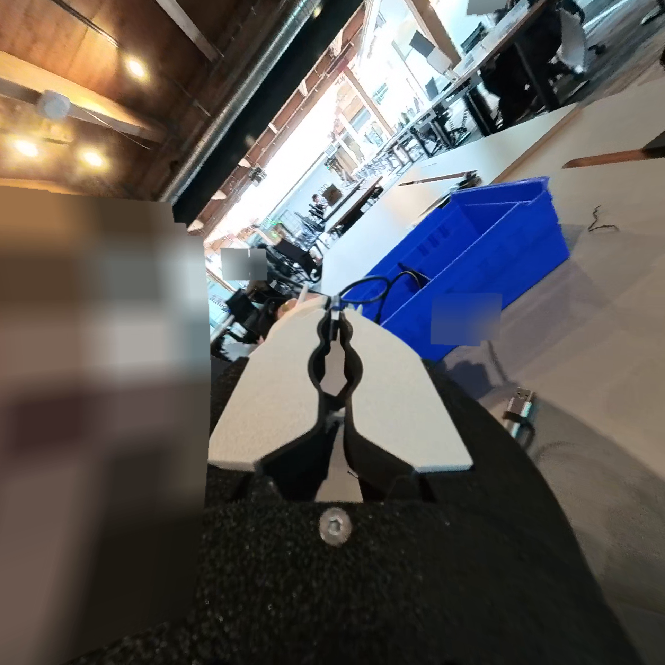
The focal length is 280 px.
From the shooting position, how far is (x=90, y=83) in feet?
9.636

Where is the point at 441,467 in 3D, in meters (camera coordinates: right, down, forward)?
(0.025, 0.031, 0.063)

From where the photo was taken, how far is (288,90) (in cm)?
433.5

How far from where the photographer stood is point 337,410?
0.813 feet

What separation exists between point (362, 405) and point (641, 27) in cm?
436.9

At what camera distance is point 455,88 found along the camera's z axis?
2.747 m

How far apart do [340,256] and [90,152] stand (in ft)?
14.029

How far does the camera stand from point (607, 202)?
34.7 centimetres

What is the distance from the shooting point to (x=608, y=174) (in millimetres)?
381

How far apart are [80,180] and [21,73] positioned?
1.840m

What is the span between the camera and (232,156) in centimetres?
468.8

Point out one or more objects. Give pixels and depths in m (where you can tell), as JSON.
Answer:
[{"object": "grey table", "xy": [593, 360], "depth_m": 0.237}, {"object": "loose silver USB plug", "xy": [520, 406], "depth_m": 0.254}, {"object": "cable", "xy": [367, 287]}, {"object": "blue bin", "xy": [504, 259], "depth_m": 0.319}, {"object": "slim plug", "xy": [334, 324]}]

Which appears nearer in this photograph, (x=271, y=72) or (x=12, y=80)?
(x=12, y=80)

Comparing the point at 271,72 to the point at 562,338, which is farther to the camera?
the point at 271,72

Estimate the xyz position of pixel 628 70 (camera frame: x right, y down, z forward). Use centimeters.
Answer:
(217.2, -191.8, 204.6)

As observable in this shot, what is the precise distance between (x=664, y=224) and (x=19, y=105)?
441.7 centimetres

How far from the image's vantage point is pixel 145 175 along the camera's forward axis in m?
4.542

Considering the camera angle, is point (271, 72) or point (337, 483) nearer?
point (337, 483)
